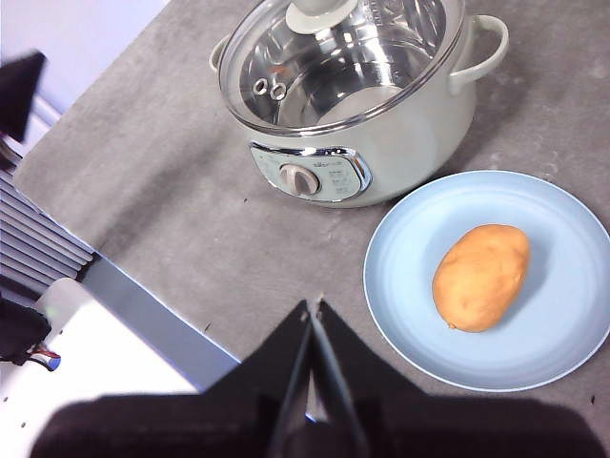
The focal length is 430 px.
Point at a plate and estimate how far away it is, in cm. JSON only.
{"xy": [556, 324], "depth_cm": 34.3}
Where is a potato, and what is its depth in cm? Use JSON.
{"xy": [479, 276], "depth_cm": 32.5}
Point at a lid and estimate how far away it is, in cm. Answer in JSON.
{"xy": [291, 83], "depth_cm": 48.3}
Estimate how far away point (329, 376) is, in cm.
9.5
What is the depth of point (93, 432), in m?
0.052
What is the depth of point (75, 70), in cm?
127.5
